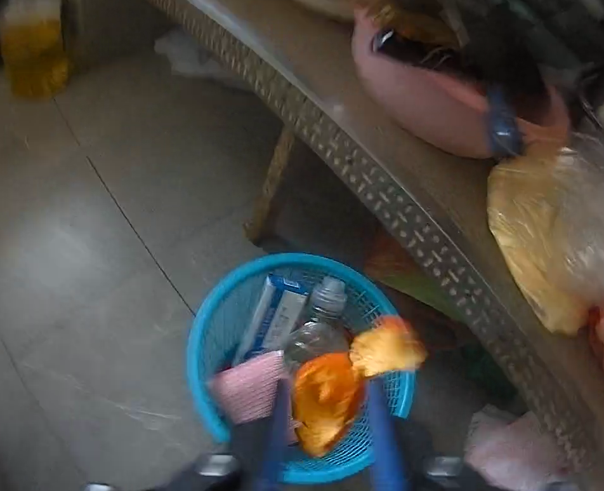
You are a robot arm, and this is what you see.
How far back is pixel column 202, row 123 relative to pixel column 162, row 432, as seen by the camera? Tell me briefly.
About 29.9cm further away.
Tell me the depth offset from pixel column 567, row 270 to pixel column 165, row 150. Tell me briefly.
The gap is 44.7cm.
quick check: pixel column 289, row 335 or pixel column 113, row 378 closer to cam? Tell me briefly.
Pixel column 289, row 335 is nearer the lens.
